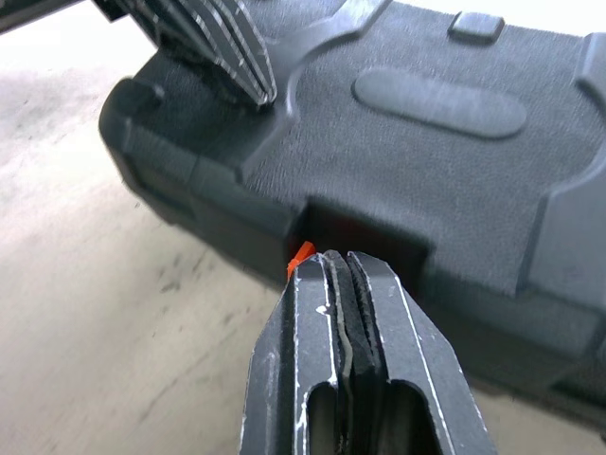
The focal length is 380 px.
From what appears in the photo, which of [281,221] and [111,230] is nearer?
[281,221]

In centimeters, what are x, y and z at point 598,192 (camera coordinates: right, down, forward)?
(7.6, -1.0, 9.3)

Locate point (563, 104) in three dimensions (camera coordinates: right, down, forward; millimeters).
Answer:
(83, -39, 115)

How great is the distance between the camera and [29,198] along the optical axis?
0.641ft

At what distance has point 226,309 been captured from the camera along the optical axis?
0.15m

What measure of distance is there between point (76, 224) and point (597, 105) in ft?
0.71

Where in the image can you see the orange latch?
[298,255]

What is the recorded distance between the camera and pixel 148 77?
13.2 centimetres

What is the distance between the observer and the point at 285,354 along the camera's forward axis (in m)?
0.06

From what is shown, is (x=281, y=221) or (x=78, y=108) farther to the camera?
(x=78, y=108)

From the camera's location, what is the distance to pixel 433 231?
3.61 inches

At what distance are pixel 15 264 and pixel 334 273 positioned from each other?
17.3cm

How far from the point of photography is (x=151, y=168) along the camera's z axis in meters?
0.12

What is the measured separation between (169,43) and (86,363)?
0.13m

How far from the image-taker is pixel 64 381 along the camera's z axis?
0.15 m

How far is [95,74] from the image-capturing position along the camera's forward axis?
0.789ft

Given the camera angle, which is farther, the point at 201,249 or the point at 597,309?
the point at 201,249

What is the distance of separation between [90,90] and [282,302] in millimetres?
230
